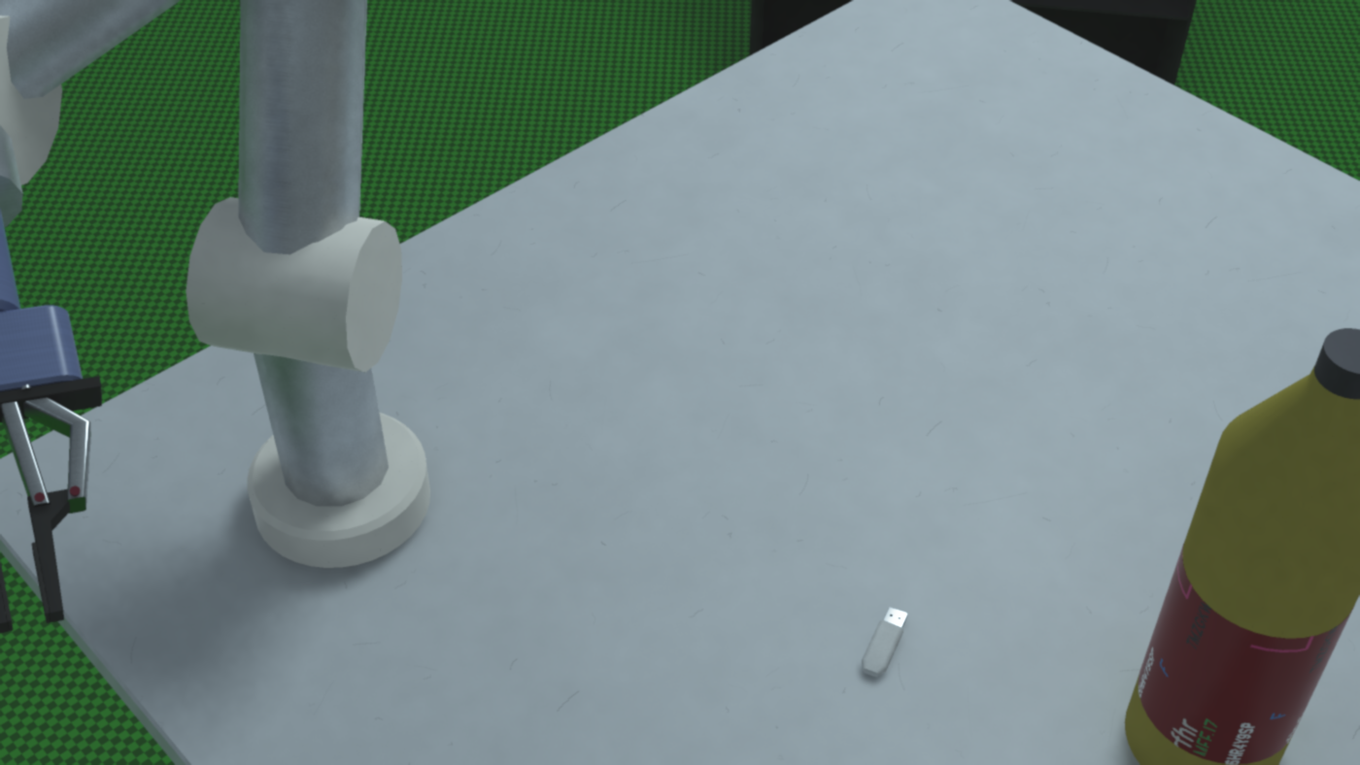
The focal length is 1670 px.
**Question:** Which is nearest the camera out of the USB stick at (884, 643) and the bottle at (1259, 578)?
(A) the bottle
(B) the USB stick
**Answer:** (A)

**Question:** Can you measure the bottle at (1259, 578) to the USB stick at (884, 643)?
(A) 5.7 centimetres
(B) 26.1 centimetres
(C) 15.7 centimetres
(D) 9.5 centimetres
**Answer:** (B)

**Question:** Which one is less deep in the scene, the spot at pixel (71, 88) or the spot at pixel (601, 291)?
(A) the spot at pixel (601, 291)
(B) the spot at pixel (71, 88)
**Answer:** (A)

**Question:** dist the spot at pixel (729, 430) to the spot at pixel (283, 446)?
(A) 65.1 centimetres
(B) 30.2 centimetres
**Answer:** (B)

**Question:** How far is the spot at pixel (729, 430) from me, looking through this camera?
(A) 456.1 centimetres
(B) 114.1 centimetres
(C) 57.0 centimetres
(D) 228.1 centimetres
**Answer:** (B)

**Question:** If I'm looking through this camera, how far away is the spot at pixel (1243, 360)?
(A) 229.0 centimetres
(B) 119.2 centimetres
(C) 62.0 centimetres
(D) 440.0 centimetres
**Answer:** (B)

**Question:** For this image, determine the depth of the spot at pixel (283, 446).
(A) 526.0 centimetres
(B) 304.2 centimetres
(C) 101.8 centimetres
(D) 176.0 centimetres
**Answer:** (C)

